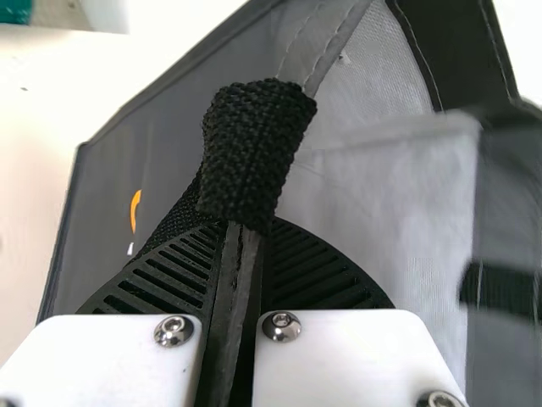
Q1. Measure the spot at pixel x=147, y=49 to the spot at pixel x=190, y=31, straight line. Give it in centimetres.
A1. 14.2 cm

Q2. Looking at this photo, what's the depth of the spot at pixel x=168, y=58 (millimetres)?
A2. 612 mm

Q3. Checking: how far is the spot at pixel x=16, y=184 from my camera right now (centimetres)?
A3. 46.8 cm

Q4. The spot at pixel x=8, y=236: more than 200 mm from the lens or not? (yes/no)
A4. yes

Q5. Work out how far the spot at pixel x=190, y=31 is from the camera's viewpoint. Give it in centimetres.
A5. 55.5 cm

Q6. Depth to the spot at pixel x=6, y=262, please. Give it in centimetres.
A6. 42.8 cm

